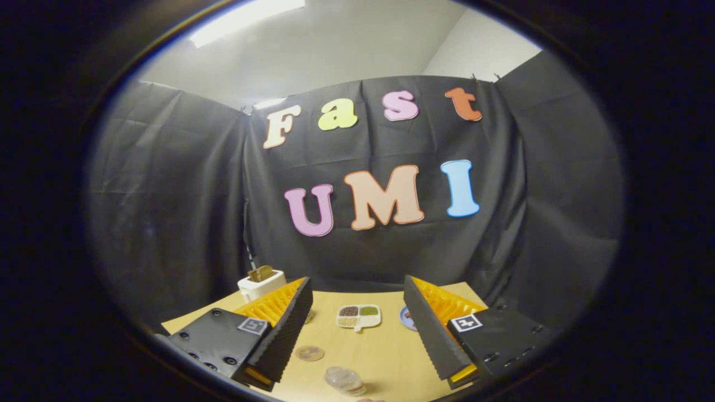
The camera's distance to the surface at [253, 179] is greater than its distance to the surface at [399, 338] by 26.4 inches.
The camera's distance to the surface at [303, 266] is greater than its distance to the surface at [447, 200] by 8.7 inches.
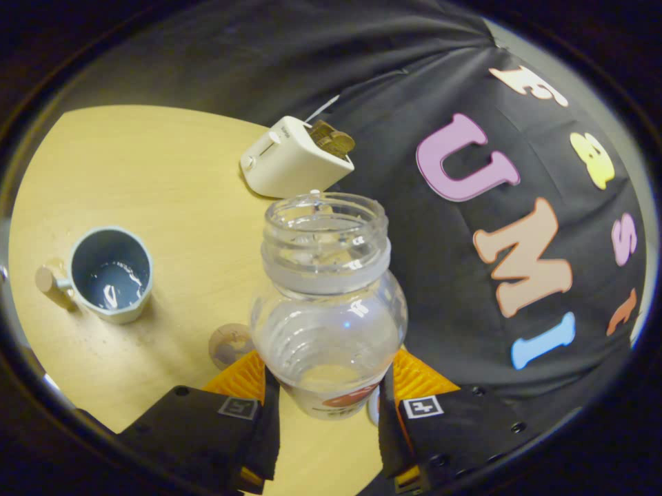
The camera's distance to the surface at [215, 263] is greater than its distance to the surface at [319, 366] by 9.5 inches.
